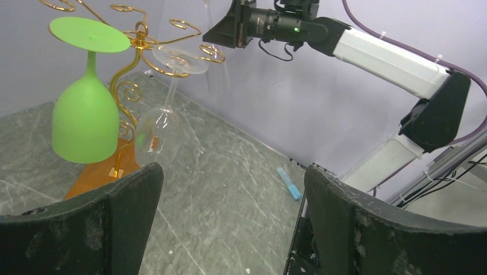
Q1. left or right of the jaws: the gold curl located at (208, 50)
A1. To grasp the gold curl located at (208, 50), the jaws have to slide left.

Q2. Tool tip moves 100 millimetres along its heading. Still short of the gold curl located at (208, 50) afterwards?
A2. Yes

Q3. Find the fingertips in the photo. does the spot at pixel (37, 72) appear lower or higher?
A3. The spot at pixel (37, 72) is higher in the photo.

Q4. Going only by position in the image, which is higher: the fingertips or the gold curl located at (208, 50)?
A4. In the image, the gold curl located at (208, 50) appears higher than the fingertips.

